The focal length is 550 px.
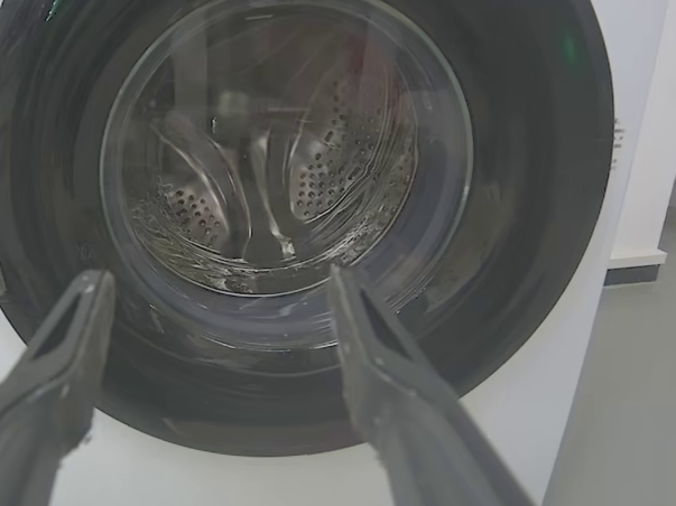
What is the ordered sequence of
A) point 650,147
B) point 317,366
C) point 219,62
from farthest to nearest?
point 650,147, point 317,366, point 219,62

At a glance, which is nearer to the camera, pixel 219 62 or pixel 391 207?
pixel 219 62

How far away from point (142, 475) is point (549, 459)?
0.443m

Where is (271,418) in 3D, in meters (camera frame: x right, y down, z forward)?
(-0.060, 0.149, 0.494)

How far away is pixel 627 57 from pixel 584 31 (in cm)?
8.5

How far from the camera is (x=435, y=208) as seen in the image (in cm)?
51.5

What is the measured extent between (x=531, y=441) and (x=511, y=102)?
381mm

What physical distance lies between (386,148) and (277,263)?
0.480 ft

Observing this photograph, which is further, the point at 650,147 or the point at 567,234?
the point at 650,147

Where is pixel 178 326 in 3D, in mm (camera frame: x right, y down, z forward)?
(-141, 66, 474)

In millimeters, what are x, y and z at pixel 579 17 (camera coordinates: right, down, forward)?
(162, -162, 408)

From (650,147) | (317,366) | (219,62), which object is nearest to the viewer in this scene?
(219,62)

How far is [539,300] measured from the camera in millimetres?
504

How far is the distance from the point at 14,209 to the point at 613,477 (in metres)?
0.847

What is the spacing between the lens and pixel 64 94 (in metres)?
0.354

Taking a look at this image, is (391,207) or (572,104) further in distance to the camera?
(391,207)

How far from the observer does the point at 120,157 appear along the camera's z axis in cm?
41.5

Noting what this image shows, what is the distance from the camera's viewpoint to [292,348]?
51.5 centimetres

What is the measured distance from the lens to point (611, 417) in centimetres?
95.6

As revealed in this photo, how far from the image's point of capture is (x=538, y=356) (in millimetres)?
585

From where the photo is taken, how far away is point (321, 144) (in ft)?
1.613

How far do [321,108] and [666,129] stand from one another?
1.031m

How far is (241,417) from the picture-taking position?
485 mm
